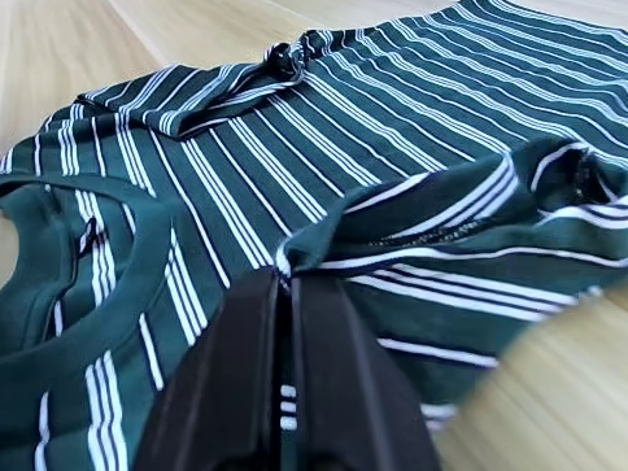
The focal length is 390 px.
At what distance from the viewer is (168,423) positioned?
59mm

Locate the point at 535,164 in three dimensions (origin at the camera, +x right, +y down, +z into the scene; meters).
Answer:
(0.084, -0.027, 0.157)

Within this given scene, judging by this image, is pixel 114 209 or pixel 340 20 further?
pixel 340 20

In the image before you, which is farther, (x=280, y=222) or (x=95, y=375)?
(x=280, y=222)

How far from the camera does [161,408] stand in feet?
0.200

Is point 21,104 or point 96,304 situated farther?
point 21,104

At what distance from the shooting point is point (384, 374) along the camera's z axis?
6.6 cm

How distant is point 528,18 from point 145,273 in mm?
362

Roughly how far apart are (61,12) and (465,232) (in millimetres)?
633

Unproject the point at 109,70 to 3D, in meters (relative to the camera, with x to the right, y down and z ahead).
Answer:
(-0.192, -0.155, 0.360)

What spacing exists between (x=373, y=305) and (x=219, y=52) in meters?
0.320

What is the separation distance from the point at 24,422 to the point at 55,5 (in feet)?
2.158

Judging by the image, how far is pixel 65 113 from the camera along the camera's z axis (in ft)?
0.909

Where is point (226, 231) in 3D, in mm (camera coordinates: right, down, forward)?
(-40, -2, 178)

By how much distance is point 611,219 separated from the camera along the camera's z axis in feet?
0.465

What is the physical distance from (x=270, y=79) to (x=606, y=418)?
0.856 feet

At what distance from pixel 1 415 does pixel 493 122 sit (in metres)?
0.255

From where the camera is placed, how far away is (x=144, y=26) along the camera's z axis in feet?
1.452

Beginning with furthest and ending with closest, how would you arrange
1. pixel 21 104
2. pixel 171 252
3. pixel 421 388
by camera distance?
pixel 21 104 > pixel 171 252 > pixel 421 388

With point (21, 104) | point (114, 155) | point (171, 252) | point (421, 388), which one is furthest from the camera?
point (21, 104)

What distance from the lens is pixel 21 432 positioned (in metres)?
0.108

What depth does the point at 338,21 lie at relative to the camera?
1.275 feet

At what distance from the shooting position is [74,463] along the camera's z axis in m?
0.103
